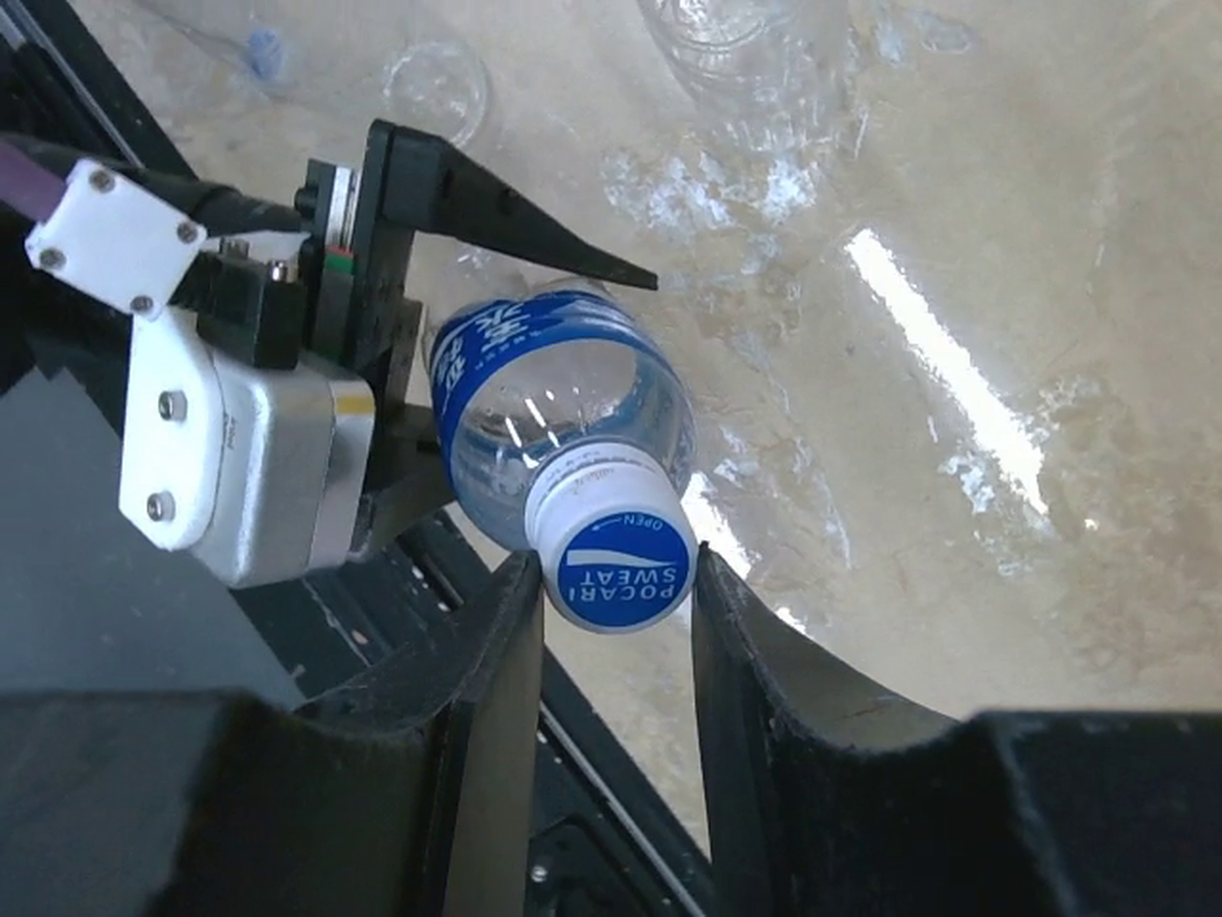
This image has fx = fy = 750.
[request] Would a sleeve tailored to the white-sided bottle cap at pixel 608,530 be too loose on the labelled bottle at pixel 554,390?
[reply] no
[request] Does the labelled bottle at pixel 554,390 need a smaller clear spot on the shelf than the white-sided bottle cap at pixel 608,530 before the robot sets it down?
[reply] no
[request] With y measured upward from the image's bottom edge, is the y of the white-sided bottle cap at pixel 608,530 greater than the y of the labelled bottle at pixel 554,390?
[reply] no
